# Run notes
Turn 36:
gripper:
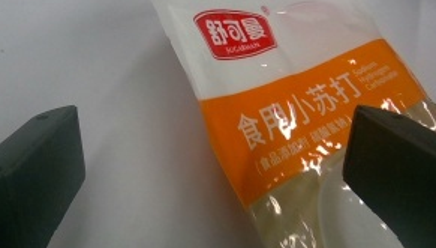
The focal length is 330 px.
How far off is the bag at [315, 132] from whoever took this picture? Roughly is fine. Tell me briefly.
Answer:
About 133mm.
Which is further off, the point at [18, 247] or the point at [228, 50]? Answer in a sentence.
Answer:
It would be the point at [228, 50].
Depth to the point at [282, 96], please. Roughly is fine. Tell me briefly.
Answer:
Estimated at 133mm.
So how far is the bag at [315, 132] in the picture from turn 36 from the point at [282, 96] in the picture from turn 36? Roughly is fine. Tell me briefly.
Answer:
Approximately 19mm.
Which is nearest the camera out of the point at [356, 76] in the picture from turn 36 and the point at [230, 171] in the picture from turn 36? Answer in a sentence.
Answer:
I'd say the point at [230, 171] in the picture from turn 36.
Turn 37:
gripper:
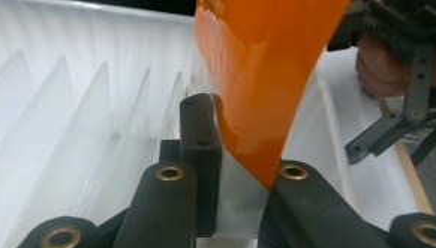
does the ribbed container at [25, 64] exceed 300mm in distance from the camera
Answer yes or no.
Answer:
No.
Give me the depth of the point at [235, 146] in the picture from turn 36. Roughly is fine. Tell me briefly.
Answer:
Maybe 116mm.
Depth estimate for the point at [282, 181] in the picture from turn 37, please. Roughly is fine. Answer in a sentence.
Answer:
Its depth is about 75mm.
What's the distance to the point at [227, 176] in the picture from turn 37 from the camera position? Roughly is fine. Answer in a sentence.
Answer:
It's about 77mm away.
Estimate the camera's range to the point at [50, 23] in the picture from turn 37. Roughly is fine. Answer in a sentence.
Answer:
It's 189mm away.
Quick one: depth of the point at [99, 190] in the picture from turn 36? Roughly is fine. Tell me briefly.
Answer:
106mm.
